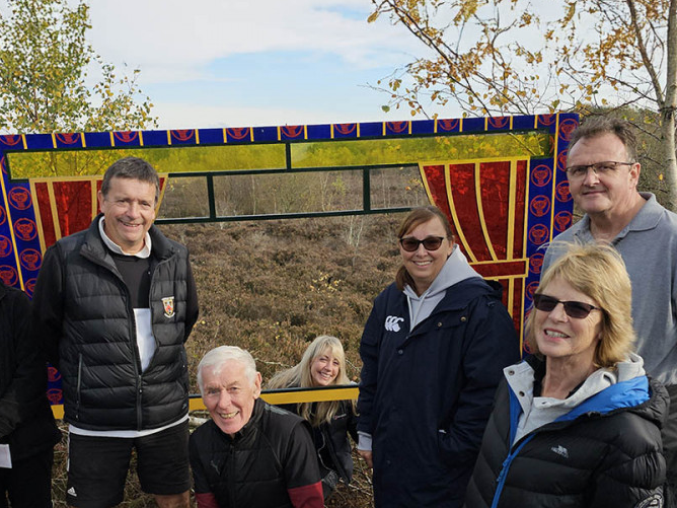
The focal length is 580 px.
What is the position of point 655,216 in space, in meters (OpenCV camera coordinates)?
(1.08, -0.12, 2.13)

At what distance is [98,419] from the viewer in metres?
2.39

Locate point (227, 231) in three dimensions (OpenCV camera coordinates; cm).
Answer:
(-310, -62, 1585)

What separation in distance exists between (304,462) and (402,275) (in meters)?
0.86

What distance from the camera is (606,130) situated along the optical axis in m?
2.18

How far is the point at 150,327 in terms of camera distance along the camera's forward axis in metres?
2.48

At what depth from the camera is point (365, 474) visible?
4.33 metres

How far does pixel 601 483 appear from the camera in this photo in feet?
5.05

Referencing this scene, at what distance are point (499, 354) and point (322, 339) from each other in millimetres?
1545

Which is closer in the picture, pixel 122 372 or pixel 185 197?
pixel 122 372

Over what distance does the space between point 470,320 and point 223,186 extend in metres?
11.4

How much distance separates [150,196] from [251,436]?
1096 mm

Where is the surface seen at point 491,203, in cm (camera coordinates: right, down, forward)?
(89, -29, 355)

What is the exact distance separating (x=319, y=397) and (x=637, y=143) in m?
2.13

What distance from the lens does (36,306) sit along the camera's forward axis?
7.96ft

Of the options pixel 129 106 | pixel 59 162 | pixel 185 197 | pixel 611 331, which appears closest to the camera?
pixel 611 331

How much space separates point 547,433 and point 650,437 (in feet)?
0.78

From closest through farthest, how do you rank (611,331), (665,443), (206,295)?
(611,331) → (665,443) → (206,295)

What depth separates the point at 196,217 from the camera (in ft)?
11.6

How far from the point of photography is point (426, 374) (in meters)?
2.23

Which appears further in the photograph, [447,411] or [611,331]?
[447,411]

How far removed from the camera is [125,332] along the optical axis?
95.1 inches

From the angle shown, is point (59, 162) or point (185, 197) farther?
point (185, 197)
